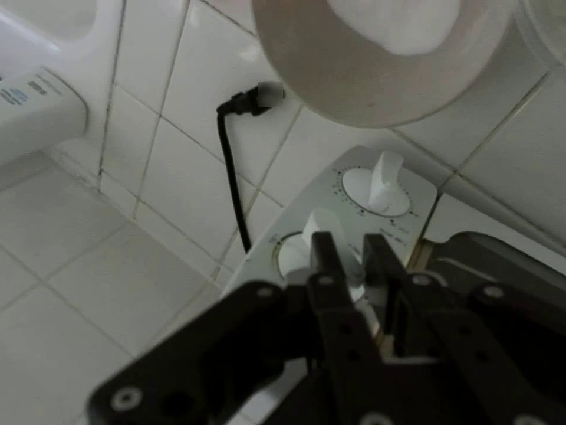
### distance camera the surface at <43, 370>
34.0 cm

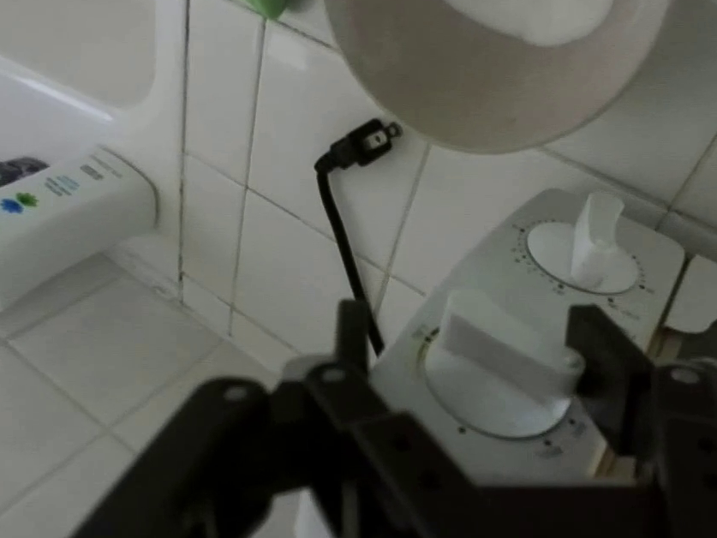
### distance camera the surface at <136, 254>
51.6 cm

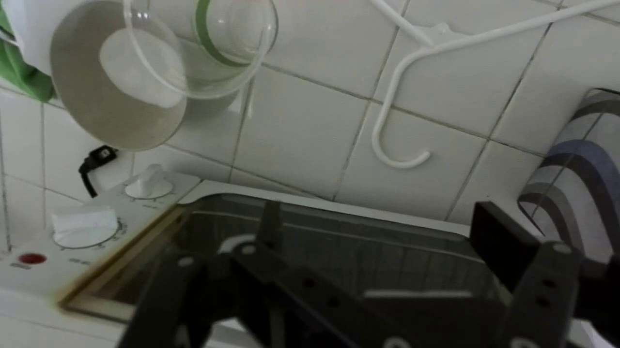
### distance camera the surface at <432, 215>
35.8 cm

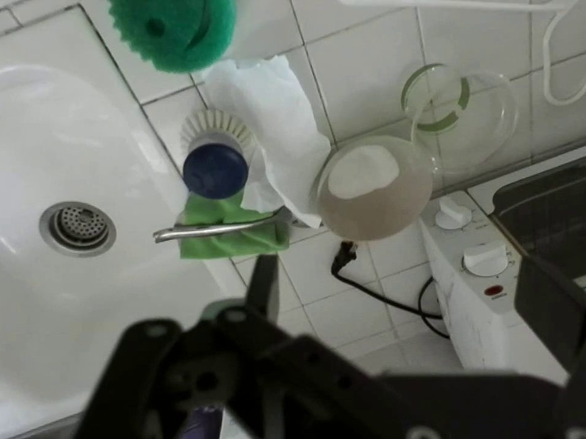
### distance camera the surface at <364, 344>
69.4 cm

